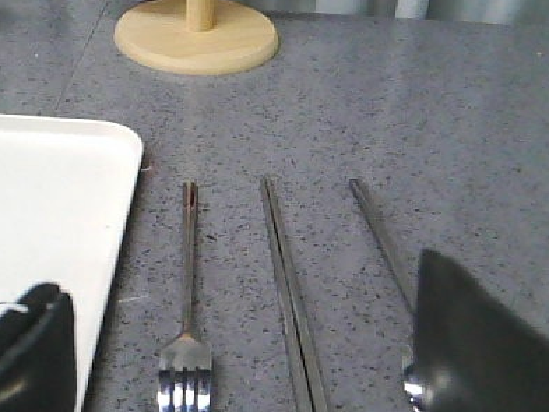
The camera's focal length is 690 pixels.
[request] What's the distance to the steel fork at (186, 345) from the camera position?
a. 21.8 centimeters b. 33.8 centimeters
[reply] b
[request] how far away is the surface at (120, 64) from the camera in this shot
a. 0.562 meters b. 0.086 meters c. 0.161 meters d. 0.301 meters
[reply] a
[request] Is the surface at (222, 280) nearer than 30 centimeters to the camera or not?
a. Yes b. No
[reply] b
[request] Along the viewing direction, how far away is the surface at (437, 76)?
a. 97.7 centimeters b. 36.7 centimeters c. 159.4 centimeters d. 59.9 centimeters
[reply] d
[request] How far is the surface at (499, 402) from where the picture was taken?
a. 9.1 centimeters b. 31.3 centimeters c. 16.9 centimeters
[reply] a
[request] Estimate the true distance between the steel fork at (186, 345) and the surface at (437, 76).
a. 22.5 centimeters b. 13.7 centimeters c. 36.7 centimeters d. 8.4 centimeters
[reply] c
